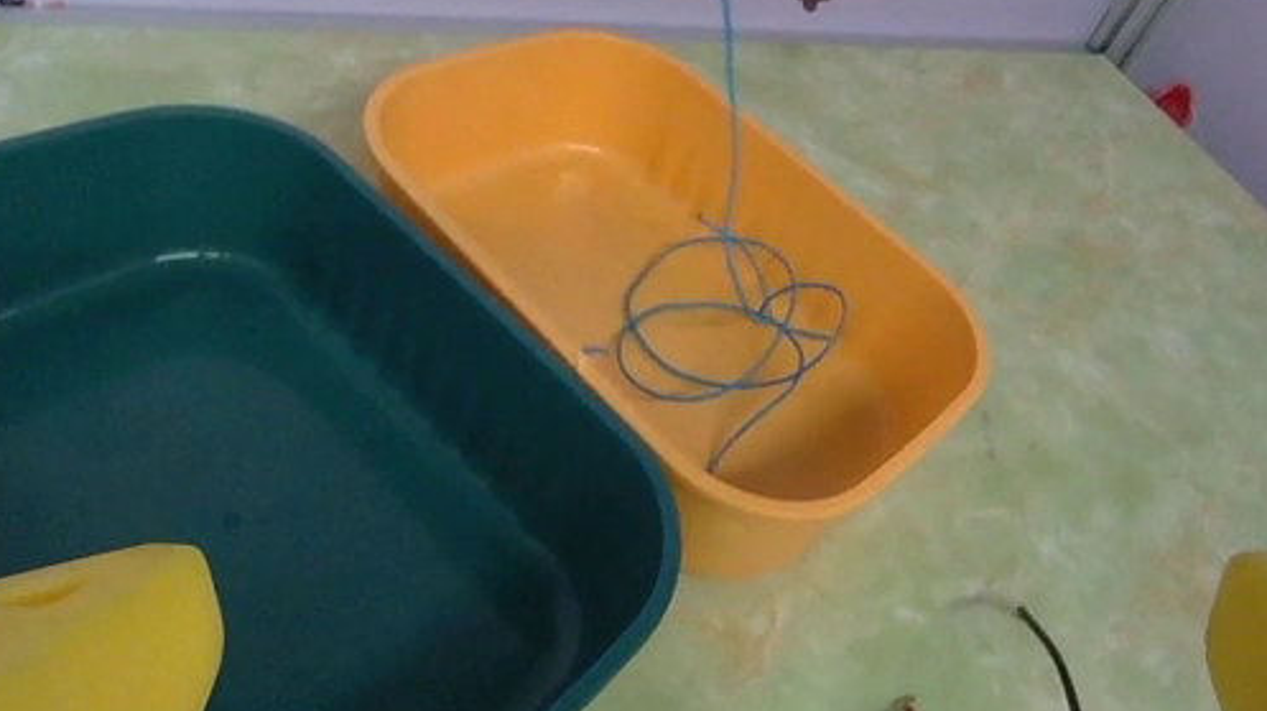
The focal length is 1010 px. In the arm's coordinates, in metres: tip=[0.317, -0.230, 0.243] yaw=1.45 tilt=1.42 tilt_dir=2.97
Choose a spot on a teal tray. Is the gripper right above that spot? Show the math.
Teal tray: at (526, 470)
Where the gripper would land: below the picture
Error right in the picture ≈ -0.001 m
Error up in the picture ≈ 0.151 m
Picture right, in the arm's axes = (cos(yaw), sin(yaw)) = (cos(1.45), sin(1.45)) = (0.121, 0.993)
Picture up, in the arm's axes = (-sin(yaw), cos(yaw)) = (-0.993, 0.121)
Move = error right × picture right + error up × picture up = -0.001 × (0.121, 0.993) + 0.151 × (-0.993, 0.121) = (-0.150, 0.017) m
Goal = tip + move = (0.317, -0.230) + (-0.150, 0.017) = (0.167, -0.213) m
Length of the move = √((-0.150)² + 0.017²) = 0.151 m
Lined up (within 0.02 m)? 0.151 ≥ 0.02, so no
